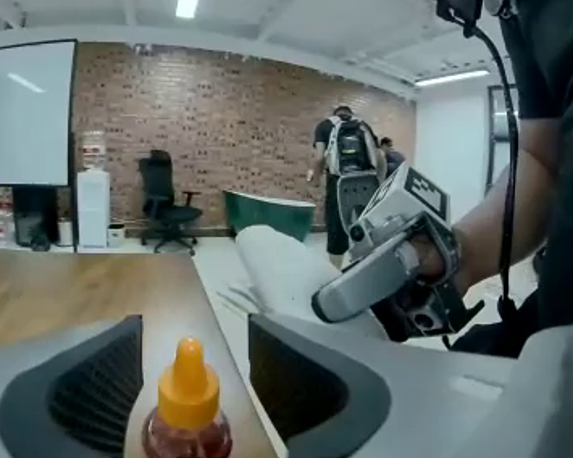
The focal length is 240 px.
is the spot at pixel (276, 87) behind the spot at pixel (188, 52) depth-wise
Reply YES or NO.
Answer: YES
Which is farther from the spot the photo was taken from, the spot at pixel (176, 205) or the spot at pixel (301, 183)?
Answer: The spot at pixel (301, 183)
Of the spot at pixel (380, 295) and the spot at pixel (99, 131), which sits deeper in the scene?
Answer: The spot at pixel (99, 131)
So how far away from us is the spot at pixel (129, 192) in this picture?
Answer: Around 8.3 feet
